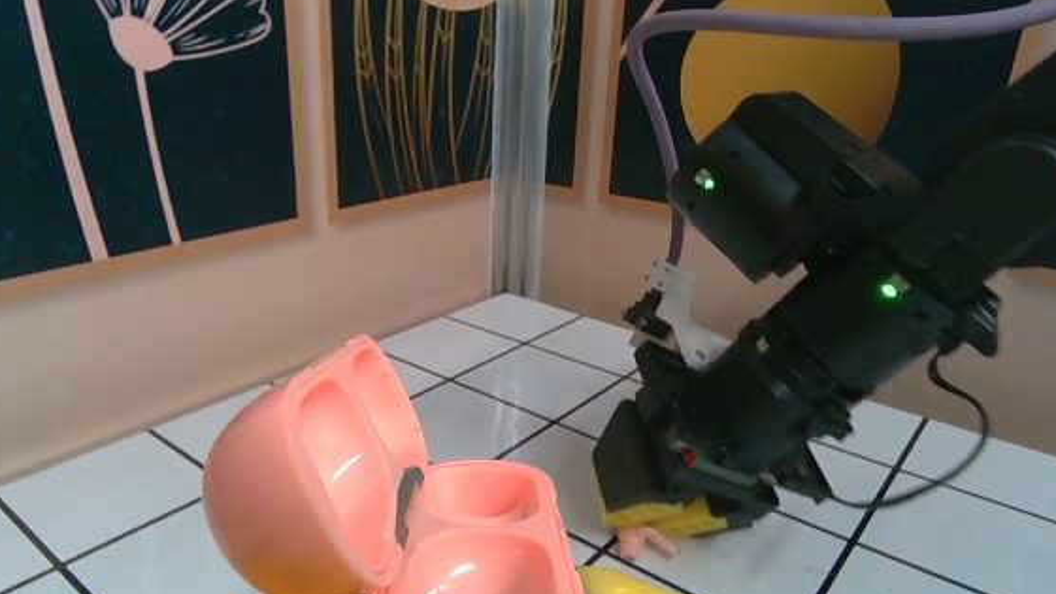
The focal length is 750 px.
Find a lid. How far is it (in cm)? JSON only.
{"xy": [304, 472], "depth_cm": 6.2}
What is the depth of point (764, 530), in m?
0.42
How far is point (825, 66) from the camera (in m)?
0.59
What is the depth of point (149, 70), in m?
0.49
